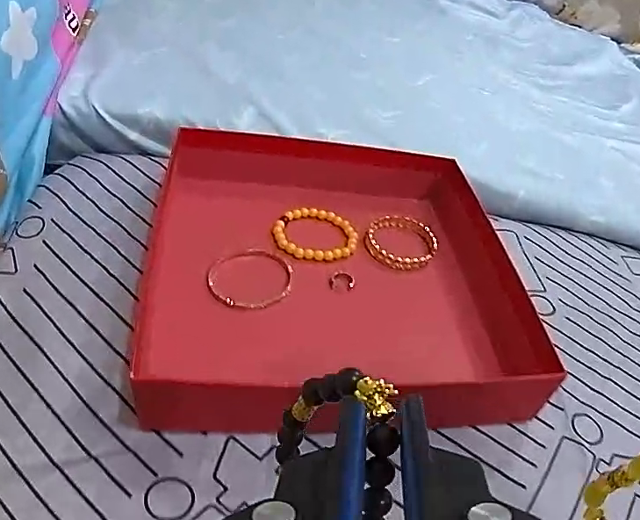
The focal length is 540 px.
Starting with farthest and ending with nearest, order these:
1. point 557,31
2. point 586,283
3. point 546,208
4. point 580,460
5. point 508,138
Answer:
point 557,31, point 508,138, point 546,208, point 586,283, point 580,460

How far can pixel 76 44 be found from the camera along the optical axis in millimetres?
501

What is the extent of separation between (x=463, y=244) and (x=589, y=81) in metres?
0.646

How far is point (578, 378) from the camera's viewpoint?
0.353 metres

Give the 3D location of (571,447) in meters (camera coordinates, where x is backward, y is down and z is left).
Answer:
(-0.305, 0.121, -0.159)

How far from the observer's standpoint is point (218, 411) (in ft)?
0.861

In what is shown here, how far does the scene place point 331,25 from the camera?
0.718m

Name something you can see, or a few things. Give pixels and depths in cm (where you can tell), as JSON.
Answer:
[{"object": "red tray", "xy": [346, 336], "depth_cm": 34.8}, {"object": "dark bracelet", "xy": [373, 473]}]

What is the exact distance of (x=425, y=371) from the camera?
1.099 feet

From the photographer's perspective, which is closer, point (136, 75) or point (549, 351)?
point (549, 351)

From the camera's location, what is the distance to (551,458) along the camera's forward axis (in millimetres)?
298

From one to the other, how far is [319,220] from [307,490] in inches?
13.88

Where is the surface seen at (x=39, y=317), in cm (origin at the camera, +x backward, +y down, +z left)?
(-30.8, 3.5, 17.8)

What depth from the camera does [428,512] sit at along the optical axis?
0.253ft

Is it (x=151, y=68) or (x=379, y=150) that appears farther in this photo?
(x=151, y=68)

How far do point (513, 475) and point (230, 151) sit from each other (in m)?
0.319

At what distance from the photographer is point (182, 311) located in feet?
1.105

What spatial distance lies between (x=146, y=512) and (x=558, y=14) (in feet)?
4.209
